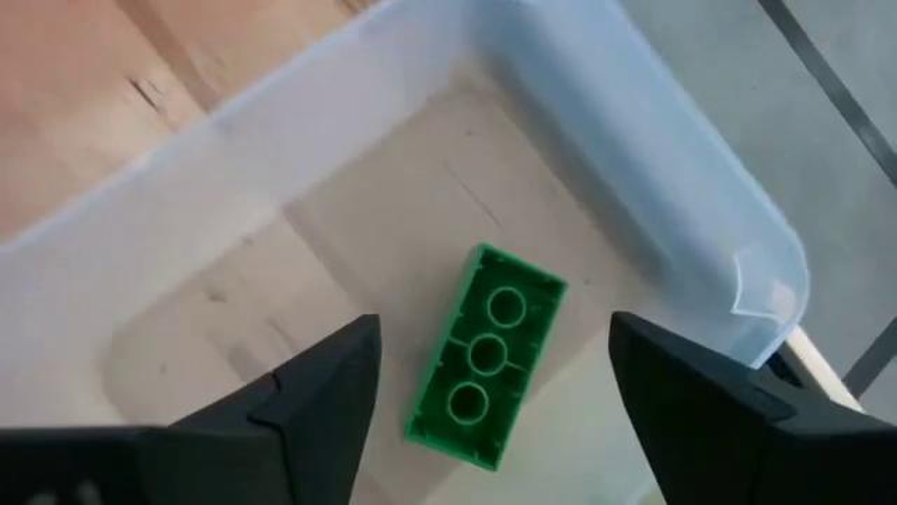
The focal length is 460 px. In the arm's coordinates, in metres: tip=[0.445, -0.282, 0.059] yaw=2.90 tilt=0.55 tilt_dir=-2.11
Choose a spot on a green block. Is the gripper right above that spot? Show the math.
Green block: at (487, 357)
Going straight down, the gripper lands at: (468, 329)
Offset right in the picture ≈ 0.006 m
Offset up in the picture ≈ -0.009 m
Picture right, in the arm's axes = (cos(yaw), sin(yaw)) = (cos(2.90), sin(2.90)) = (-0.971, 0.239)
Picture up, in the arm's axes = (-sin(yaw), cos(yaw)) = (-0.239, -0.971)
Move = offset right × picture right + offset up × picture up = 0.006 × (-0.971, 0.239) + (-0.009) × (-0.239, -0.971) = (-0.004, 0.010) m
Goal = tip + move = (0.445, -0.282) + (-0.004, 0.010) = (0.441, -0.272) m
Distance to move = √((-0.004)² + 0.010²) = 0.011 m
Lined up (within 0.02 m)? 0.011 < 0.02, so yes
